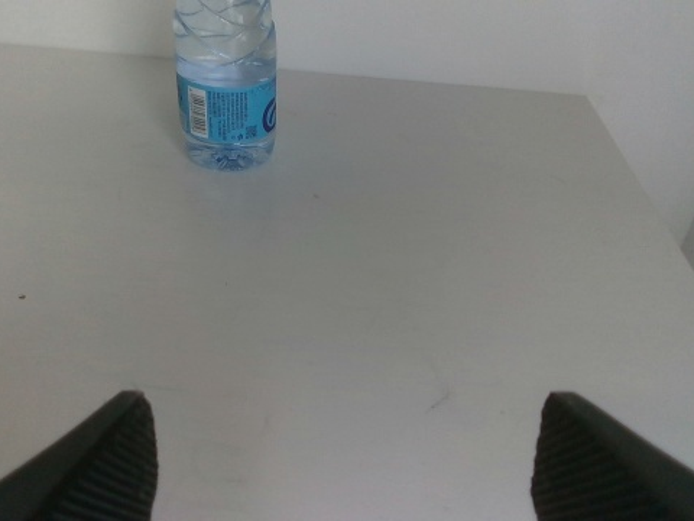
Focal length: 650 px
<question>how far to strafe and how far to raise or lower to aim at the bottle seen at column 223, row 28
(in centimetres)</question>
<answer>left 6.4 centimetres / up 6.9 centimetres</answer>
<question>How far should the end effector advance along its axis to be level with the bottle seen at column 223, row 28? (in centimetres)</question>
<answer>32.9 centimetres</answer>
